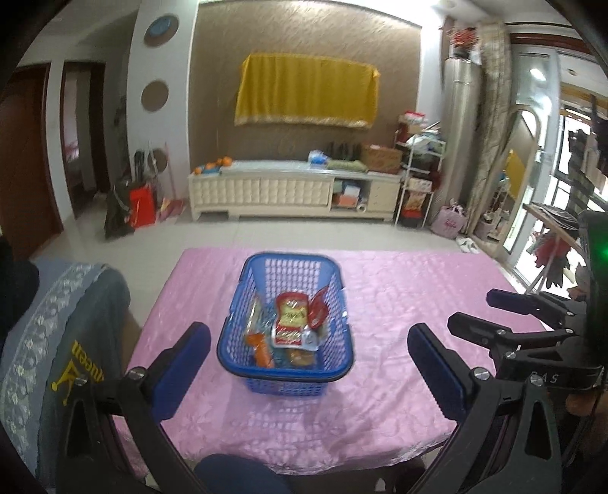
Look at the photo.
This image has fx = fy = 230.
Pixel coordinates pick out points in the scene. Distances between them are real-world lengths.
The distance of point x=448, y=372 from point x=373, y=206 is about 1.9 metres.
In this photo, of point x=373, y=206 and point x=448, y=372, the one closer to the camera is point x=448, y=372.
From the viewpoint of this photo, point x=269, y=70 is 1.4 metres away.
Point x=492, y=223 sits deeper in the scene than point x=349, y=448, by 1.7 metres.
